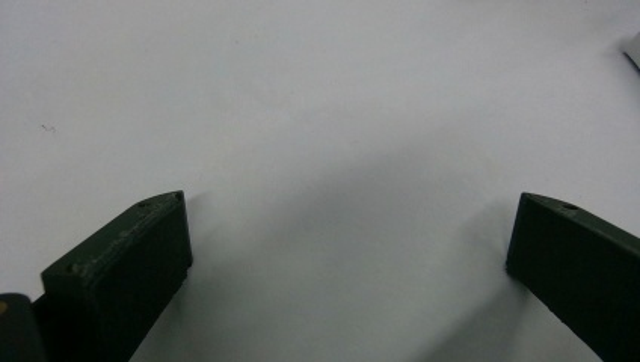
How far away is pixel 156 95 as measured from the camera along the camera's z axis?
0.128 m

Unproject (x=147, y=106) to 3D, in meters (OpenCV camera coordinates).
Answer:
(-0.067, -0.029, 0.125)

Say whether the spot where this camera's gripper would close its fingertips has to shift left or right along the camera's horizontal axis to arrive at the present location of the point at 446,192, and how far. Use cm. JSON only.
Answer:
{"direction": "right", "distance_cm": 3.2}

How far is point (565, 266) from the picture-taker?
66mm

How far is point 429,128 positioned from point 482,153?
20 millimetres

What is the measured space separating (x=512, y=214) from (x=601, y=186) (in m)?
0.034

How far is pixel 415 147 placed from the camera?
116mm

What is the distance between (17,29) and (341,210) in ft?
0.543

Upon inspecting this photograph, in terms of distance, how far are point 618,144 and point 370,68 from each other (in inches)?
3.67

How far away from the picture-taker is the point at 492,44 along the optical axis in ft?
0.453

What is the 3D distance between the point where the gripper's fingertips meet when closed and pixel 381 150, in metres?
0.022

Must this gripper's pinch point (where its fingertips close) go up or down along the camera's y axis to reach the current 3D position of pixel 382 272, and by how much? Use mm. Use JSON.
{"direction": "down", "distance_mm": 20}

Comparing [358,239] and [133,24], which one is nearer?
[358,239]

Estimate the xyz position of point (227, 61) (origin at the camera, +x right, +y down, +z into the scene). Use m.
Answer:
(-0.039, -0.050, 0.135)

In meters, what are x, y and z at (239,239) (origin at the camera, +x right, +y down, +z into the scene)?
(-0.025, 0.018, 0.102)

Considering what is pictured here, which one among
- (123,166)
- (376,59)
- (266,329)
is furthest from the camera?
(376,59)

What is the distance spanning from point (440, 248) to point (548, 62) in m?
0.096

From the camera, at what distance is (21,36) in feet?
0.469

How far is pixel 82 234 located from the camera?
10.3cm

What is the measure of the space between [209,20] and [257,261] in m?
0.112

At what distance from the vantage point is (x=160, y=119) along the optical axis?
123 millimetres

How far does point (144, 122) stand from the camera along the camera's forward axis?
0.122 metres

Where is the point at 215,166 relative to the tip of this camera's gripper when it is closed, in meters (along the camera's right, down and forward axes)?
(-0.046, -0.013, 0.000)

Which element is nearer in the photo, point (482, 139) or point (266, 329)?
point (266, 329)

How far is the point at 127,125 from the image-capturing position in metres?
0.122

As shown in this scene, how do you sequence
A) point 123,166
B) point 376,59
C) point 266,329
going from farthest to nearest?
point 376,59, point 123,166, point 266,329

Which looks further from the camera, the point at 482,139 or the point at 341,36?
the point at 341,36
